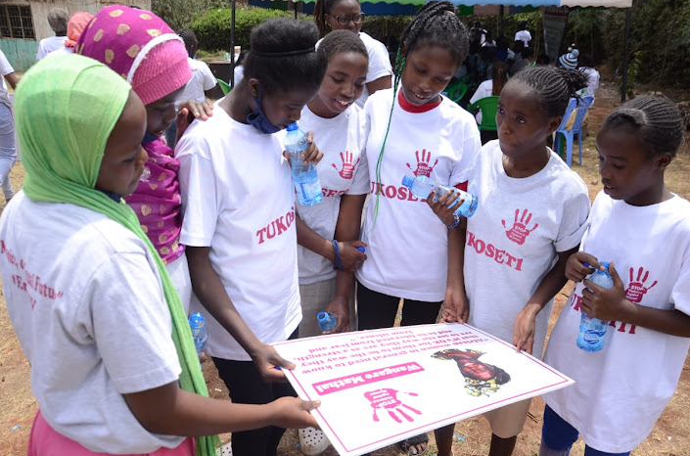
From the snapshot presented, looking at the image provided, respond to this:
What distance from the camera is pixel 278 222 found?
5.53ft

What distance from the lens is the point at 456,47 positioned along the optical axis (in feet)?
6.36

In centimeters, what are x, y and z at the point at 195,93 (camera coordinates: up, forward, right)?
(146, 531, -163)

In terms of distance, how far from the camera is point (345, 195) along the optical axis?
2.18 metres

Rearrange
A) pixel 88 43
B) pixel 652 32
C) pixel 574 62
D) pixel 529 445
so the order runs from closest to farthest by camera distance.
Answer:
pixel 88 43 → pixel 529 445 → pixel 574 62 → pixel 652 32

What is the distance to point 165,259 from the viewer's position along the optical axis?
1.47 metres

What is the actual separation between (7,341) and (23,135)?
3.30m

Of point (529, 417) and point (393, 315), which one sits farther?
point (529, 417)

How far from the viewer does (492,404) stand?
1.37 m

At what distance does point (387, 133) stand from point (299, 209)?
502 mm

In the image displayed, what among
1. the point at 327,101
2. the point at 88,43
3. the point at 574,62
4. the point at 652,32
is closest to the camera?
the point at 88,43

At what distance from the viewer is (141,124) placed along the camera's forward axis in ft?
3.18

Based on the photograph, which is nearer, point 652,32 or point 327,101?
point 327,101

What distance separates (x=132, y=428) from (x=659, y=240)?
5.15 feet

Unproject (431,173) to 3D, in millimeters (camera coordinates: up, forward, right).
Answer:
(226, 2021, 359)

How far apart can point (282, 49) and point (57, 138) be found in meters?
0.79

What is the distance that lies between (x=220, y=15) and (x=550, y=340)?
26980 mm

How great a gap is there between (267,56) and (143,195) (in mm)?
561

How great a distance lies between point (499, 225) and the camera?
1810 mm

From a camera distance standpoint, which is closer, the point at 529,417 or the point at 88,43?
the point at 88,43

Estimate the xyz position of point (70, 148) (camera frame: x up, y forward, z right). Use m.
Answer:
(0.15, 0.90, -0.50)

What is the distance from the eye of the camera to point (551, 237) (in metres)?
1.73

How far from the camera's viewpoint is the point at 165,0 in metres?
26.5
